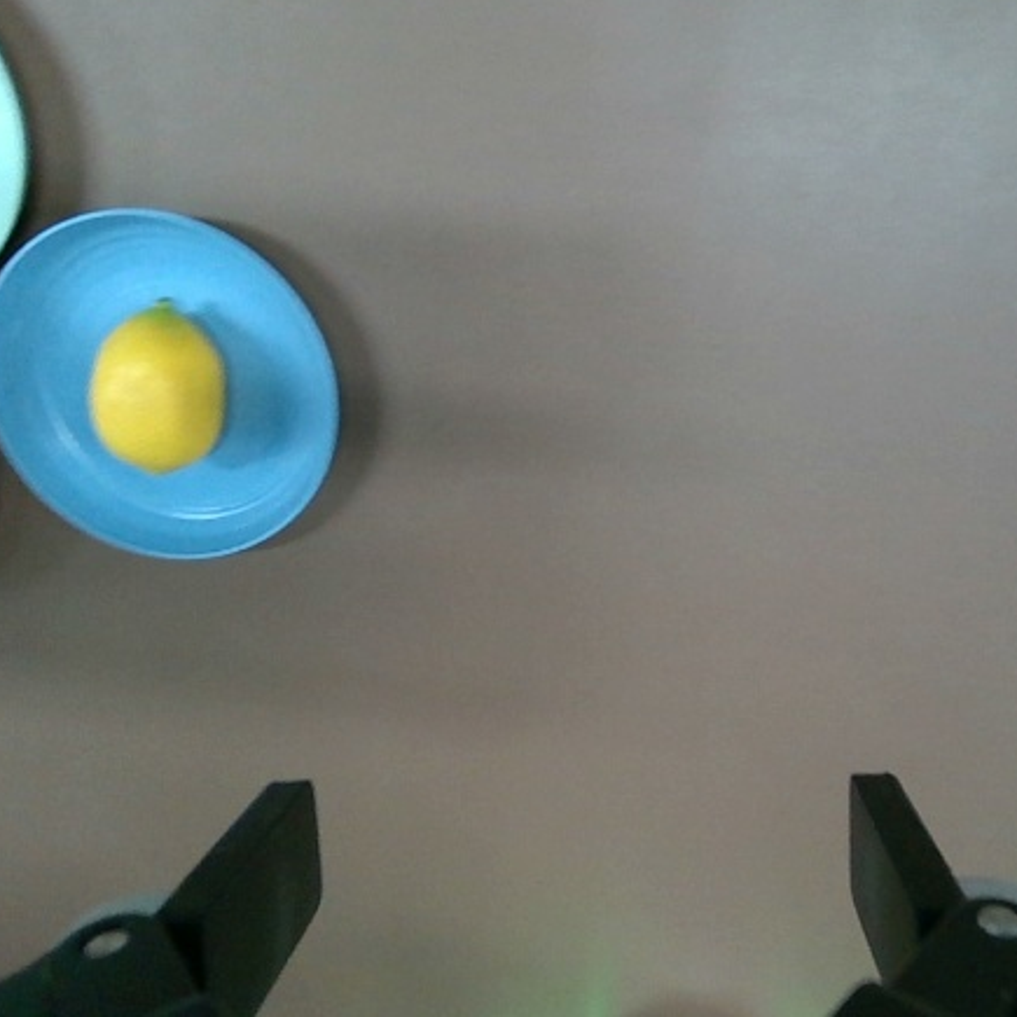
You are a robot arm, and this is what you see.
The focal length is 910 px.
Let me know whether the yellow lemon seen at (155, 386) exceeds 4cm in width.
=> yes
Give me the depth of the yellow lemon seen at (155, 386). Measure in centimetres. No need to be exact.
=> 46cm
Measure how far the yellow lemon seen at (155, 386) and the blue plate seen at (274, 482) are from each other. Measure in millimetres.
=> 90mm
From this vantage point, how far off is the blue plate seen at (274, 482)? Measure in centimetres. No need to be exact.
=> 52cm
